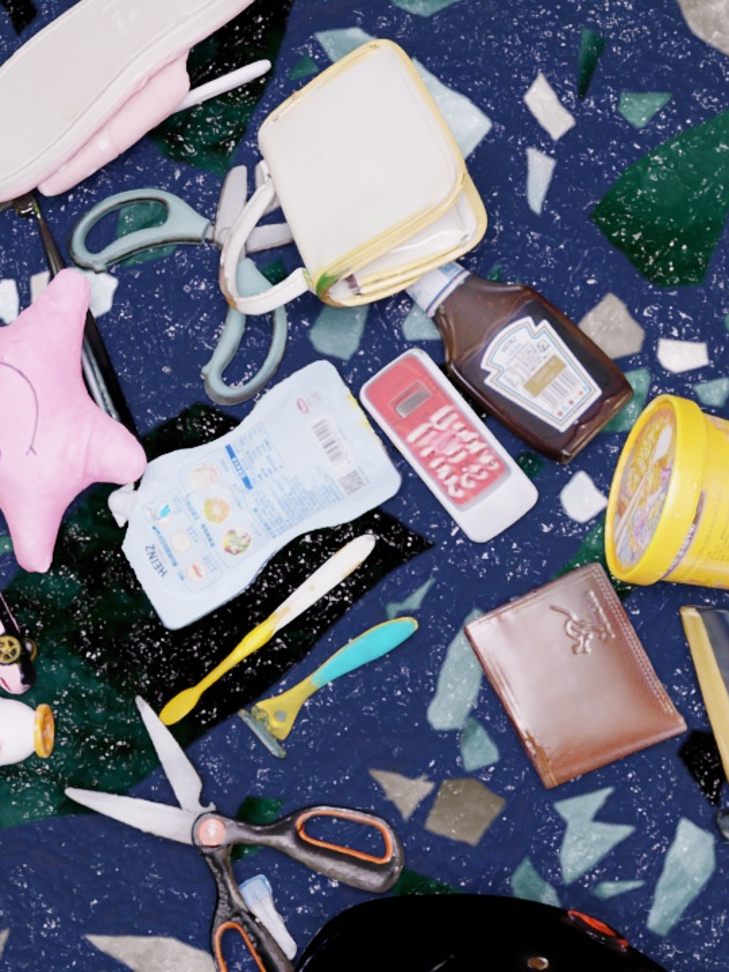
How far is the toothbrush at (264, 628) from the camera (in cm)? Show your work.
Opposite edges: (160, 720), (376, 535)
Real span across the view ≈ 19.3 cm
Span in the image = √((376 - 160)² + (720 - 535)²) = 284 px
Focal length ≈ 1240 px
Depth = focal length · real span / span in the image = 1240 · 19.3 / 284 = 84.3 cm
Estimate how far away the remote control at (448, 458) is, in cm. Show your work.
Opposite edges: (385, 366), (513, 524)
Real span across the view ≈ 13.7 cm
Span in the image = √((513 - 385)² + (524 - 366)²) = 203 px
Depth = focal length · real span / span in the image = 1240 · 13.7 / 203 = 83.7 cm
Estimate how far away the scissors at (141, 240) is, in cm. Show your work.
Opposite edges: (100, 200), (274, 374)
Real span across the view ≈ 17.3 cm
Span in the image = √((274 - 100)² + (374 - 200)²) = 246 px
Depth = focal length · real span / span in the image = 1240 · 17.3 / 246 = 87.2 cm
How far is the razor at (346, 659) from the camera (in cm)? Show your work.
Opposite edges: (264, 745), (413, 618)
Real span across the view ≈ 13.1 cm
Span in the image = √((413 - 264)² + (745 - 618)²) = 196 px
Depth = focal length · real span / span in the image = 1240 · 13.1 / 196 = 82.9 cm
